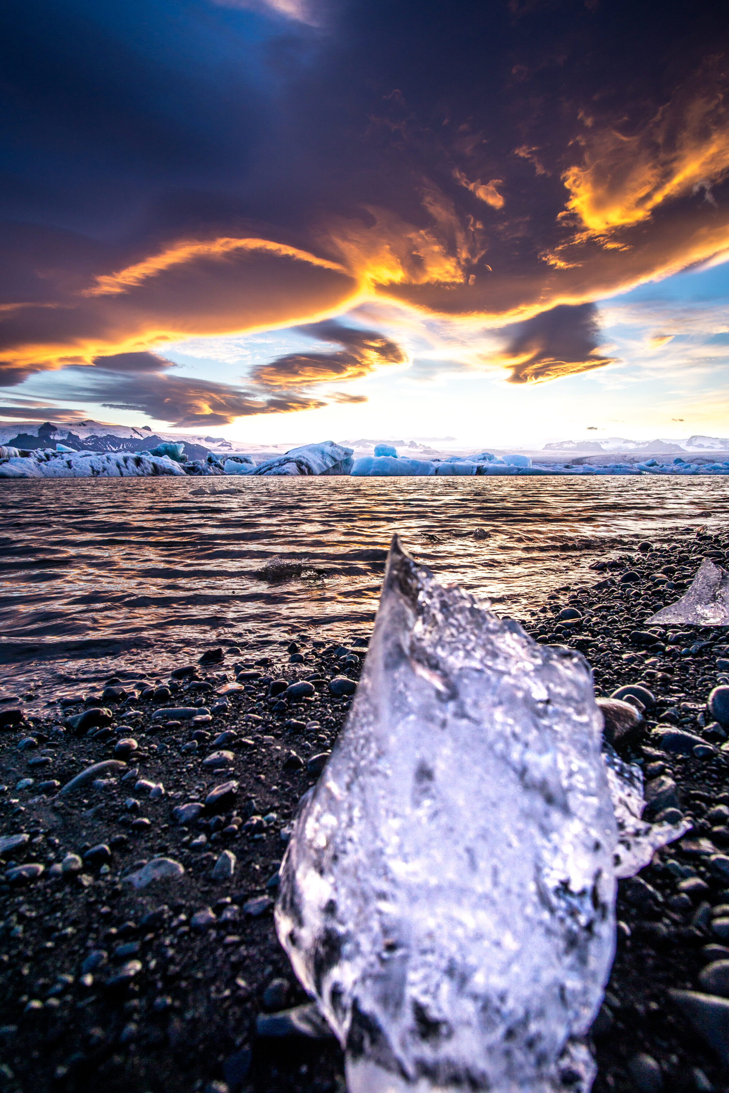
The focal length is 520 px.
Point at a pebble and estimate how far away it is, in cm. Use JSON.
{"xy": [93, 774], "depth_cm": 59.1}
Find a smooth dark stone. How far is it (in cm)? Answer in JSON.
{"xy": [294, 1023], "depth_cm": 34.3}
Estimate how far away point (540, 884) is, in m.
0.336
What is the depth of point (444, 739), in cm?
37.8
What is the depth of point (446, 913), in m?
0.331
